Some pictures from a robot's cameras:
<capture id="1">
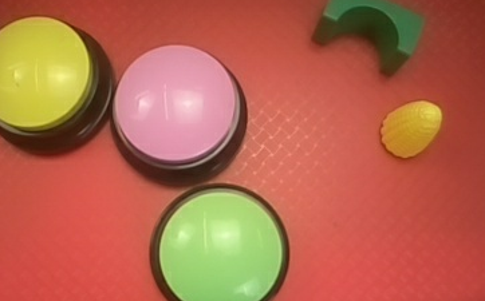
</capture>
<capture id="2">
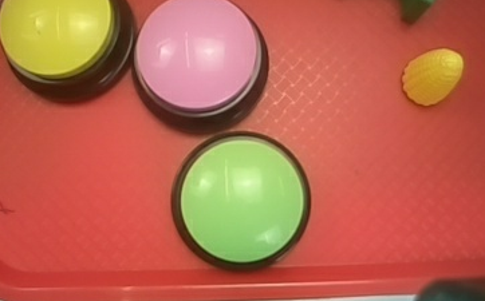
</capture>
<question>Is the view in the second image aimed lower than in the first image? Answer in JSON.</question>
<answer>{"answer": "yes"}</answer>
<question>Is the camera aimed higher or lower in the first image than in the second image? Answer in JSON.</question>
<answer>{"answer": "higher"}</answer>
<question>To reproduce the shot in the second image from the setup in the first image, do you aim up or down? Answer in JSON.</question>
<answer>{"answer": "down"}</answer>
